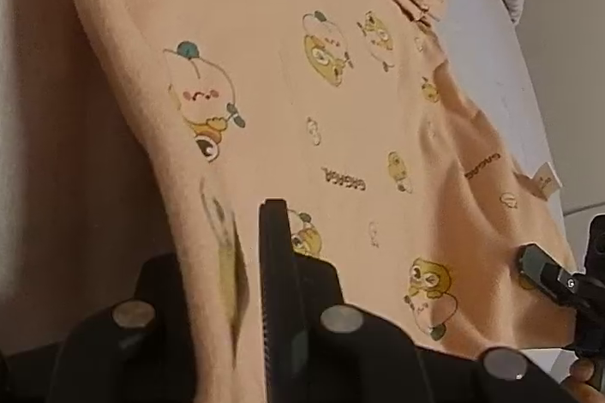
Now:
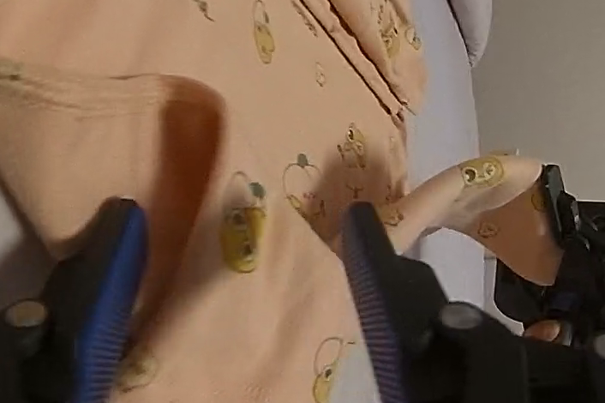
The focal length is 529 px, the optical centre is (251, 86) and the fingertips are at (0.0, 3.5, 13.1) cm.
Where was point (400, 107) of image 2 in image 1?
[422, 13]
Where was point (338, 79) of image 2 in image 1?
out of view
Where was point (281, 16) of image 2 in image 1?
out of view
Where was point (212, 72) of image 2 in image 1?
out of view
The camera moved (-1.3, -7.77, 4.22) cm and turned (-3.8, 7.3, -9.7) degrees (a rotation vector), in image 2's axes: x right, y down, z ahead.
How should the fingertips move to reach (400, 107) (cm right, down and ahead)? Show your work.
In image 1: (422, 13)
Lens distortion: small
Corrected for the turn = (422, 13) rotated by (3.8, -7.3, 9.7) degrees = (364, 4)
Parallax in y = 4 − 107 = -103 px
Pixels from centre = 4 − 86 = -82 px
Depth = (focal length × move down − pixels from centre × move ahead) / parallax = (529 × (-7.77) − (-82) × 4.22) / (-103) = (-4110.33 − (-346.04)) / (-103) = -3764.29 / (-103) = 36.5 cm
Right of the camera ≈ 10.6 cm
Down from the camera ≈ 1.5 cm
Offset = (right, down, depth) − fingertips = (10.6, 1.5, 36.5) − (0.0, 3.5, 13.1) = (10.6, -2.0, 23.4) cm
If I closed now, would that point be between the fingertips? no
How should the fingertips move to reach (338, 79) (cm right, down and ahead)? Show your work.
In image 1: out of view, so can't triangulate
Depth by eye ≈ 27.6 cm
Right of the camera = (x − centre x) × depth / focal length = (338 − 251) × 27.6 / 529 = 4.5 cm
Down from the camera = (y − centre y) × depth / focal length = (79 − 86) × 27.6 / 529 = -0.4 cm
Offset = (right, down, depth) − fingertips = (4.5, -0.4, 27.6) − (0.0, 3.5, 13.1) = (4.5, -3.9, 14.5) cm
If I closed now, would that point be between the fingertips? no
